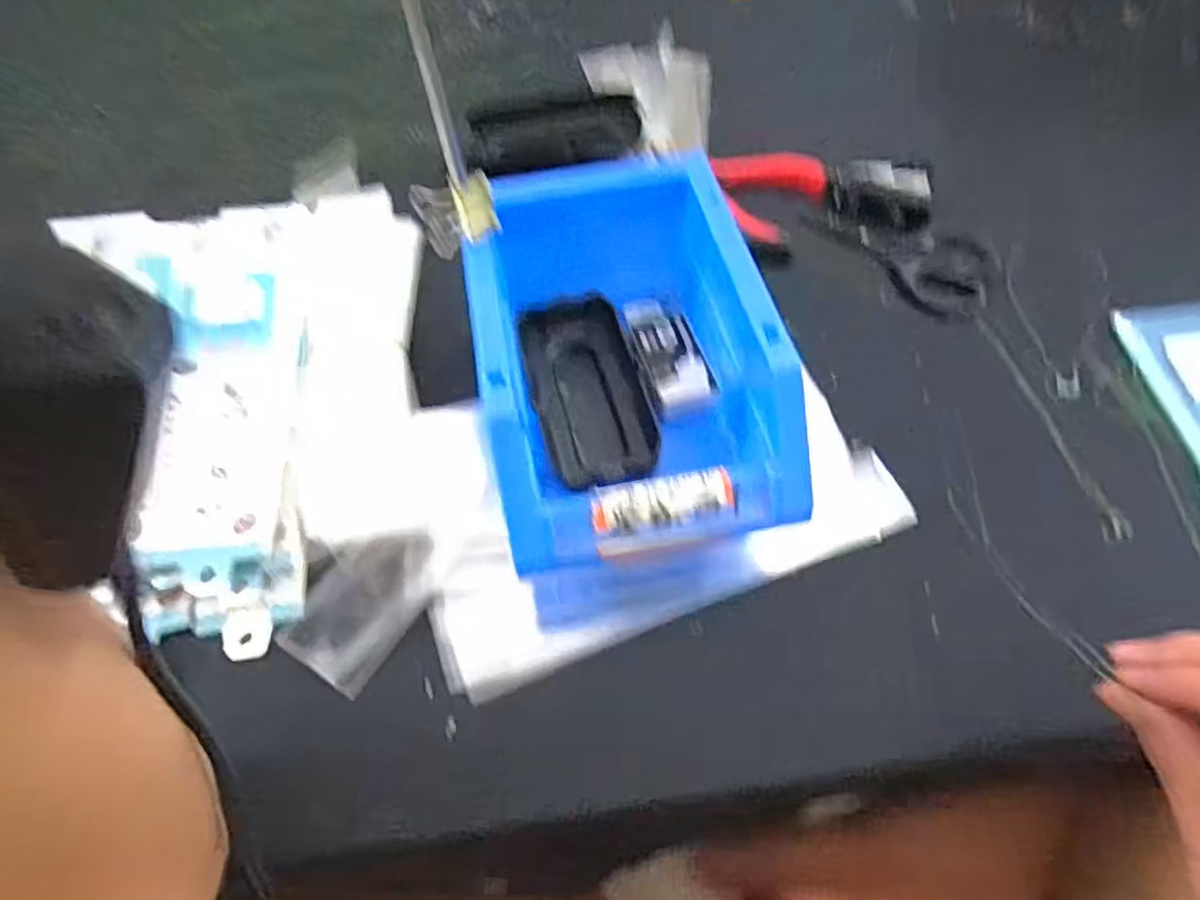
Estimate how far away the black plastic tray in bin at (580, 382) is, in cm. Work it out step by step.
Edge pixels: (557, 304), (617, 484)
True size ~ 9.4 cm
Apparent size = sqrt((617 - 557)**2 + (484 - 304)**2) = 190 px
Focal length ~ 730 px
Distance = focal length * true size / apparent size = 730 * 9.4 / 190 = 36.1 cm
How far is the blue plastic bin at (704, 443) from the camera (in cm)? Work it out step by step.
Edge pixels: (596, 164), (672, 544)
True size ~ 18.2 cm
Apparent size = sqrt((672 - 596)**2 + (544 - 164)**2) = 388 px
Distance = focal length * true size / apparent size = 730 * 18.2 / 388 = 34.2 cm
